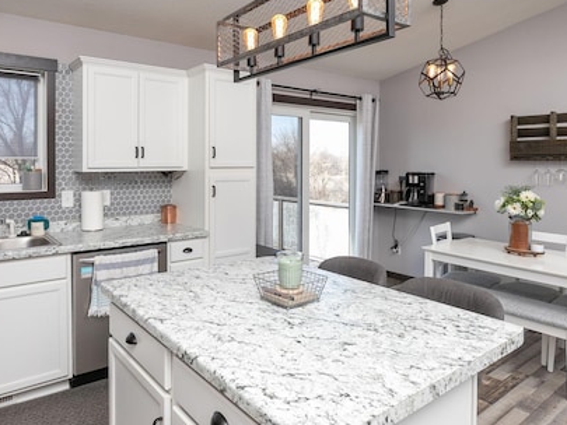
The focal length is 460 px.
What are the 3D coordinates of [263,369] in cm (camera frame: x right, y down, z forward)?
(-5, 39, 112)

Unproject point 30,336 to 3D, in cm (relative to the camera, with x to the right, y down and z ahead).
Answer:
(-148, 72, 263)

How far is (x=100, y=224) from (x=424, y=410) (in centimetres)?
277

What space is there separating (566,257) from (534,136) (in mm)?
1457

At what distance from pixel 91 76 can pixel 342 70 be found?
9.05 ft

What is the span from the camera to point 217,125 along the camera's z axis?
3398mm

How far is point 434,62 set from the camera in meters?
3.64

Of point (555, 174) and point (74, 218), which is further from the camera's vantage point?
point (555, 174)

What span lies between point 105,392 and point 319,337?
6.71 feet

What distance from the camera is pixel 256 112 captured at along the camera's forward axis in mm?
4003

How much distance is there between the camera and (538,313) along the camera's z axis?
113 inches

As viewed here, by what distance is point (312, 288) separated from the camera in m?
1.77

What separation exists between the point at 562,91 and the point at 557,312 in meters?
2.25

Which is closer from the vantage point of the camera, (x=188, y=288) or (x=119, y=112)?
(x=188, y=288)

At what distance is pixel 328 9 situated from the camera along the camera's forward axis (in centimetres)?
142

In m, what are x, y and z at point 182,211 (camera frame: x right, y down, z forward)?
(-0.82, -0.01, 3.67)

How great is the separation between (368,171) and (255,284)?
11.7 ft

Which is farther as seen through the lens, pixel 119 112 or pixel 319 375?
pixel 119 112

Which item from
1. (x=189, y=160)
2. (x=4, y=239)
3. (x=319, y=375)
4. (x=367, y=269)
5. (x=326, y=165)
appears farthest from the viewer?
(x=326, y=165)

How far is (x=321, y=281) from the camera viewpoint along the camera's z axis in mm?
1823

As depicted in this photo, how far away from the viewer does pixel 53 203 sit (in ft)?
10.6

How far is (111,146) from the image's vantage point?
3173 millimetres

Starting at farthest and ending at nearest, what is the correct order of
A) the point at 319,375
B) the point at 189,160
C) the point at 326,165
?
the point at 326,165 → the point at 189,160 → the point at 319,375
